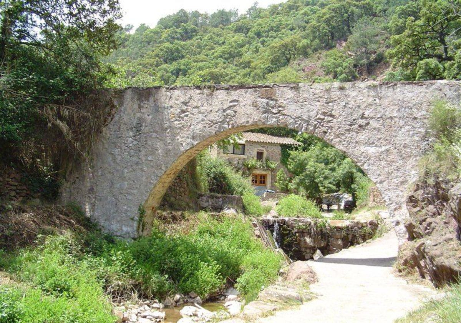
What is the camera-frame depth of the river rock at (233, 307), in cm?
645.7
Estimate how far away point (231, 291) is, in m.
7.477
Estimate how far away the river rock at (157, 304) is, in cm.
671.9
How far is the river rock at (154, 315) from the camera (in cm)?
623.4
